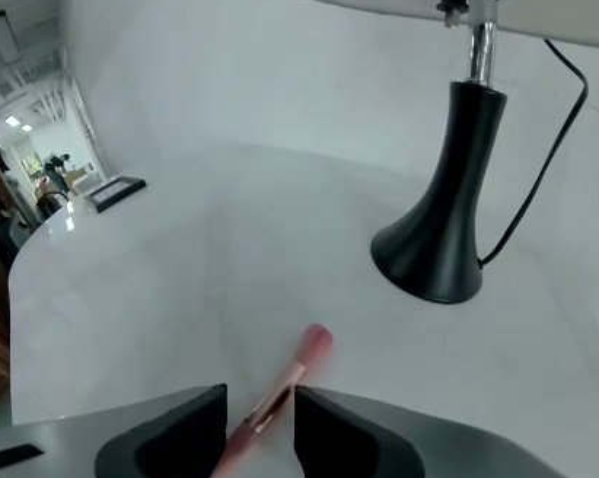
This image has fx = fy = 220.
Distance from camera to pixel (x=370, y=140): does it exceed 60 cm? (yes/no)

No.

Distance from camera to pixel (x=367, y=155): does it exceed 30 cm? (yes/no)

Yes.

Distance from camera to pixel (x=136, y=370): does it exceed 20 cm? (yes/no)

No.

